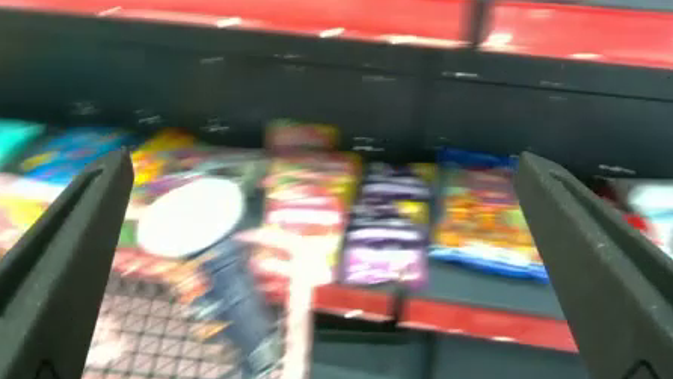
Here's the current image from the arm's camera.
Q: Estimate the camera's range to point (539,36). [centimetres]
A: Depth: 38.5 cm.
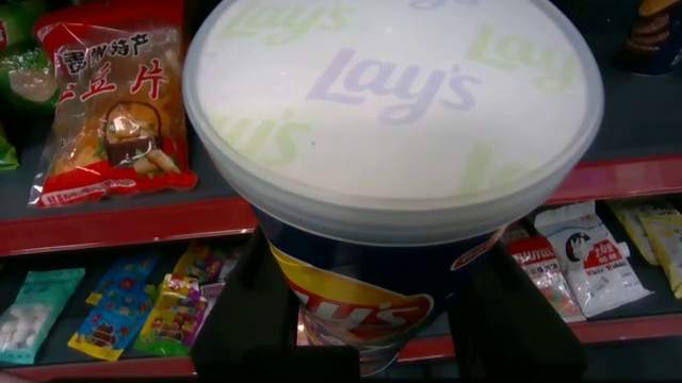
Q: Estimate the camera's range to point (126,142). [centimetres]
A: Depth: 35.1 cm.
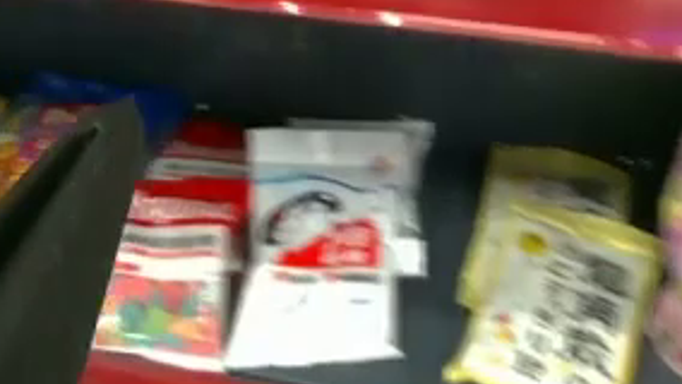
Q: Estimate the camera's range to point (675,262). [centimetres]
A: Depth: 56.4 cm.
